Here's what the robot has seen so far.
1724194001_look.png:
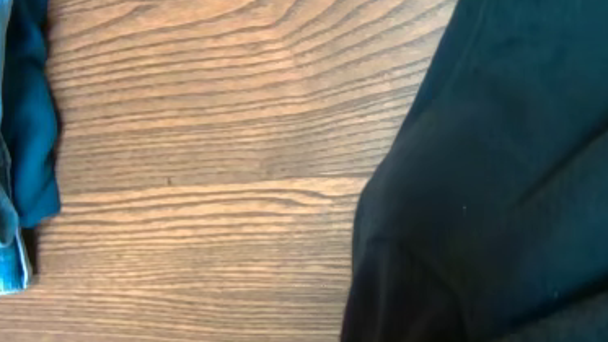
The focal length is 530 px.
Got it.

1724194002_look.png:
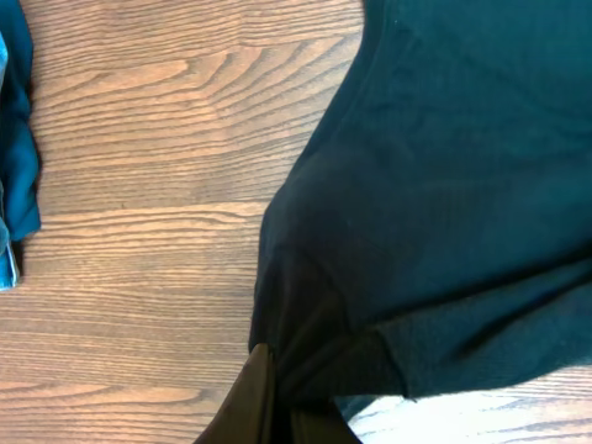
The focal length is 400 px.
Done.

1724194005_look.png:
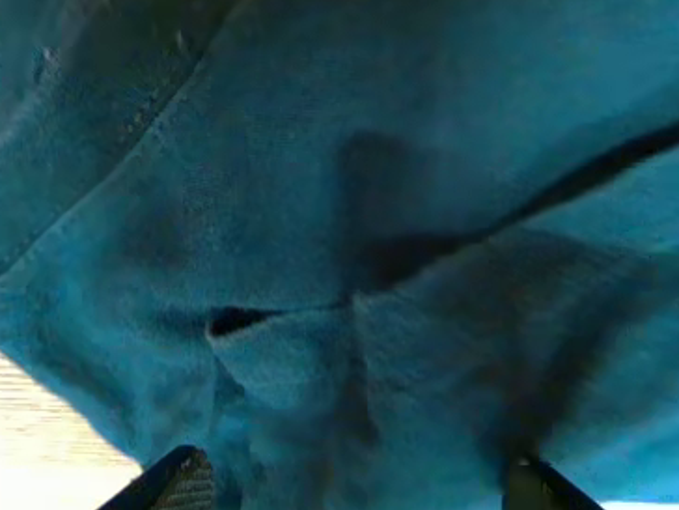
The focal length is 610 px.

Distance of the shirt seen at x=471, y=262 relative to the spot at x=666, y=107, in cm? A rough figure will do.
4
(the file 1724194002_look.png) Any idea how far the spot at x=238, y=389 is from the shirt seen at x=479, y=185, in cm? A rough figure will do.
25
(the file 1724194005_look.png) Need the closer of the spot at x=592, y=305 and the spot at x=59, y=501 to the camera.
spot at x=592, y=305
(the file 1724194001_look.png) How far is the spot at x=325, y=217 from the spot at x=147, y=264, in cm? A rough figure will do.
13
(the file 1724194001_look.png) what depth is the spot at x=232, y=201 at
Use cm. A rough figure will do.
35
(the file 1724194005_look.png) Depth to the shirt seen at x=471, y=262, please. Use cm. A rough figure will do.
11
